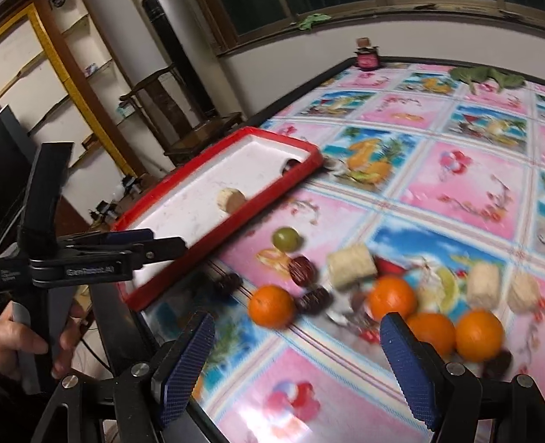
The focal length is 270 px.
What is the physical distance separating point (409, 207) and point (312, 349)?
16.3 centimetres

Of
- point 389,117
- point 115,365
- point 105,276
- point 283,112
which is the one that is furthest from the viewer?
point 283,112

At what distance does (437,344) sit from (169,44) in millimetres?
2088

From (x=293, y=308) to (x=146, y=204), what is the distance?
0.339m

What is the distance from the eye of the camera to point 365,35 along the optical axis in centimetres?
112.6

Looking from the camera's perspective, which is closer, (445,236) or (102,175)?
(445,236)

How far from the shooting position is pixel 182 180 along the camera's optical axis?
0.444 meters

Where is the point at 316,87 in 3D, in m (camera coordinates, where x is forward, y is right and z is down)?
(0.598, 0.101, -0.334)

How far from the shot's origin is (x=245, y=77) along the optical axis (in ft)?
6.419

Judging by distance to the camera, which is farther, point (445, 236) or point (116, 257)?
point (445, 236)

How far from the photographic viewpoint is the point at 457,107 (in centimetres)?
33.4

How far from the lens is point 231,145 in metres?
0.468

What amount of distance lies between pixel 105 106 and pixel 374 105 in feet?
6.652

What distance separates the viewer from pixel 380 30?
104.6 cm

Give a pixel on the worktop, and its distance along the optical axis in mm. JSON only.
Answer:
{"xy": [484, 171], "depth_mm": 227}

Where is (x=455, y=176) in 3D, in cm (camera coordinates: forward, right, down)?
(24.0, 19.7, -5.4)

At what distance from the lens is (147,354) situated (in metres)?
0.231

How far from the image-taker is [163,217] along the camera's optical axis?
405 millimetres
